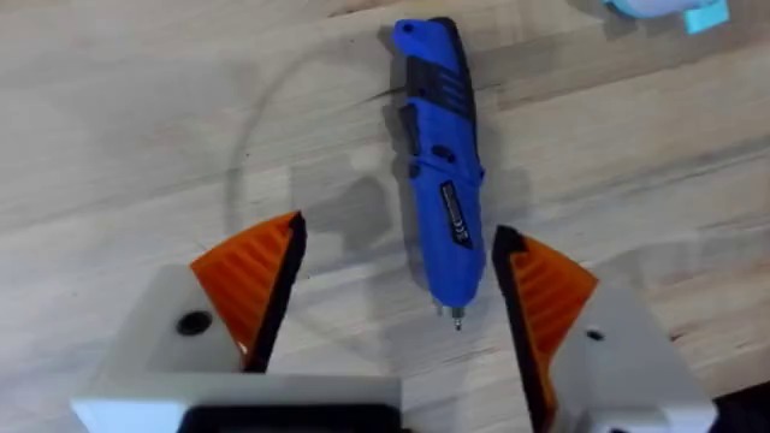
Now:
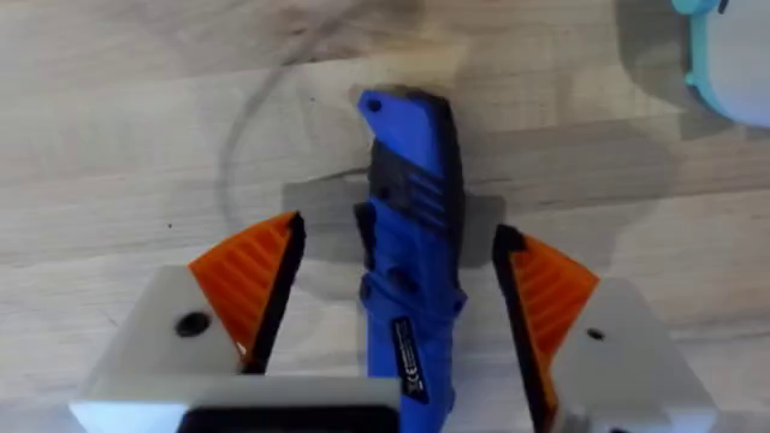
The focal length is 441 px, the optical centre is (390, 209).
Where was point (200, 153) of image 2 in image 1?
[269, 92]
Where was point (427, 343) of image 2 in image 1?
[466, 200]
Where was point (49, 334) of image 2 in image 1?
[147, 268]
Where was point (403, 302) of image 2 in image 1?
[446, 170]
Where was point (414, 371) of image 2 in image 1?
[460, 223]
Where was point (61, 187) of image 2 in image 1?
[155, 134]
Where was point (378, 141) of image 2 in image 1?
[411, 56]
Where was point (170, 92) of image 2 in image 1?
[242, 45]
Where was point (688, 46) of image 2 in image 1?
out of view
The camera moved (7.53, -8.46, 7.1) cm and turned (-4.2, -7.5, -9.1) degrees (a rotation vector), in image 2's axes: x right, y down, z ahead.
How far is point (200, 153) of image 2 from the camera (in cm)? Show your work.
In image 1: (269, 92)
Lens distortion: small
Corrected for the turn = (269, 92) rotated by (4.2, 7.5, 9.1) degrees = (349, 47)
Parallax in x = 349 - 200 = 149 px
Pixels from centre = 349 - 390 = -41 px
Depth = (focal length * move right - pixels from centre * move ahead) / parallax = (441 * 7.53 - (-41) * 7.1) / 149 = (3320.73 - (-291.1)) / 149 = 3611.83 / 149 = 24.2 cm
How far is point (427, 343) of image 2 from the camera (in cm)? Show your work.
In image 1: (466, 200)
Lens distortion: small
Corrected for the turn = (466, 200) rotated by (4.2, 7.5, 9.1) degrees = (530, 184)
Parallax in y = 184 - 343 = -159 px
Pixels from centre = 184 - 209 = -25 px
Depth = (focal length * move down - pixels from centre * move ahead) / parallax = (441 * (-8.46) - (-25) * 7.1) / (-159) = (-3730.86 - (-177.5)) / (-159) = -3553.36 / (-159) = 22.3 cm
